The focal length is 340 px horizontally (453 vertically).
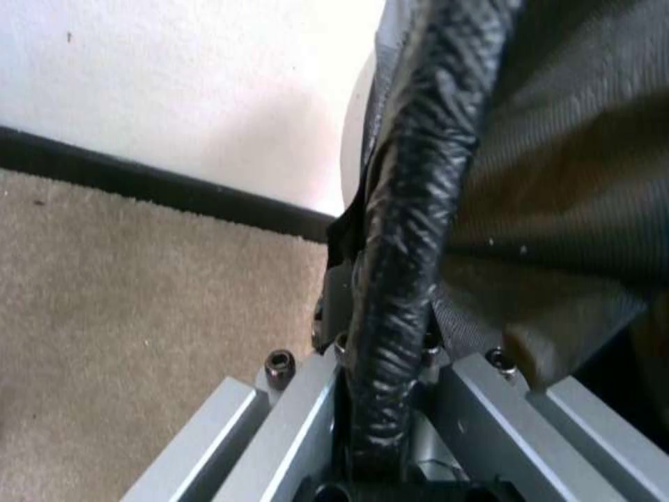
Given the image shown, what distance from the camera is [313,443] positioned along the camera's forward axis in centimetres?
7.9

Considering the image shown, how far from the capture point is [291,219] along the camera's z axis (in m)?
0.568

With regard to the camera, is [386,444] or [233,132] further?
[233,132]

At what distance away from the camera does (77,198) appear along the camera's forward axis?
0.436 m

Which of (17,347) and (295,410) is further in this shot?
(17,347)

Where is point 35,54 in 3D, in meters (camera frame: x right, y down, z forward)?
(-0.296, -0.147, 0.333)

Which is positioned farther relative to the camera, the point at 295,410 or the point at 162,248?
the point at 162,248

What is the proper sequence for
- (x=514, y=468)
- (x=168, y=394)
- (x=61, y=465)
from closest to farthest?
(x=514, y=468), (x=61, y=465), (x=168, y=394)

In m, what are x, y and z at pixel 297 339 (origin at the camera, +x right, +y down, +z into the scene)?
(-0.057, 0.099, 0.521)

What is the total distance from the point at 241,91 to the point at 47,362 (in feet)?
0.997

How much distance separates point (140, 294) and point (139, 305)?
0.44 inches

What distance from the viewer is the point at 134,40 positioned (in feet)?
1.111

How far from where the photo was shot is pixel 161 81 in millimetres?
374

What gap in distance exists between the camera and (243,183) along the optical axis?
1.656 ft

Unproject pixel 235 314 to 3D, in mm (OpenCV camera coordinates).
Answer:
(-143, 65, 488)

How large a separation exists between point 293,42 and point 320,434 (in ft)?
1.158

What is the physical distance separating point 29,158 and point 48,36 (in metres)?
0.141

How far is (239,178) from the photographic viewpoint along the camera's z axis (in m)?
0.496

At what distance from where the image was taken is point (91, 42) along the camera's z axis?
333 mm

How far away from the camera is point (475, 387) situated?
0.085 metres

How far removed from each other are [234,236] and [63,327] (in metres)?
0.229

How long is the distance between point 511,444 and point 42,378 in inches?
17.58

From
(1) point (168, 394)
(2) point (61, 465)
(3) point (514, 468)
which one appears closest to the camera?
(3) point (514, 468)
